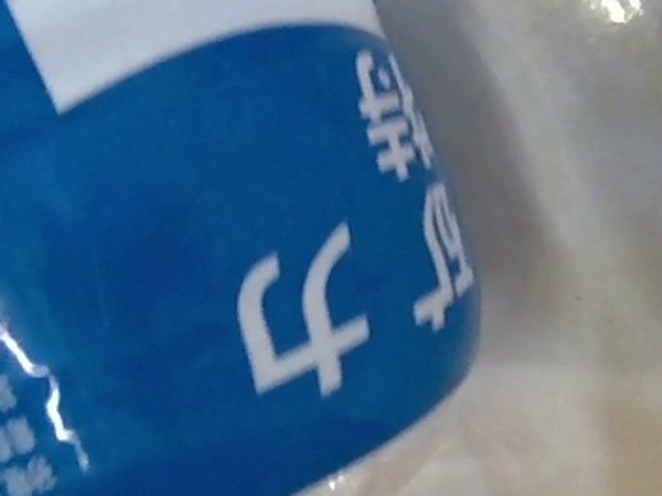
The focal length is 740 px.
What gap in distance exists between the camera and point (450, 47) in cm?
9.2

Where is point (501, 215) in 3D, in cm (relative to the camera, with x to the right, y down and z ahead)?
(2.1, -0.4, 9.2)

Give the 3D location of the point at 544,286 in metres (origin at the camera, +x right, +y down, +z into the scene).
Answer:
(0.026, 0.005, 0.092)

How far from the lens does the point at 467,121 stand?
92 millimetres

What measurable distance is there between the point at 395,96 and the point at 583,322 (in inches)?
1.59

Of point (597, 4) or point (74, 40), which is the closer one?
point (74, 40)

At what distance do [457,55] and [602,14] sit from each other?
0.02 metres

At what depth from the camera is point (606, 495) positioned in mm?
93

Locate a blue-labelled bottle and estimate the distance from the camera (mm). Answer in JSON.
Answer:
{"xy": [170, 235], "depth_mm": 53}

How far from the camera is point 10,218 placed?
5.1 centimetres

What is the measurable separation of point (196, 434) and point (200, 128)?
0.074ft

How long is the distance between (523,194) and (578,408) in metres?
0.03

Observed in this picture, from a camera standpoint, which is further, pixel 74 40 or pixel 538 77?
pixel 538 77

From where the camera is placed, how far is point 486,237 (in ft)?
0.31

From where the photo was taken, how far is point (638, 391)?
8.9cm

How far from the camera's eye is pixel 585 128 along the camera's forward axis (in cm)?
8.7

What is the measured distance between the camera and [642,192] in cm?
8.5
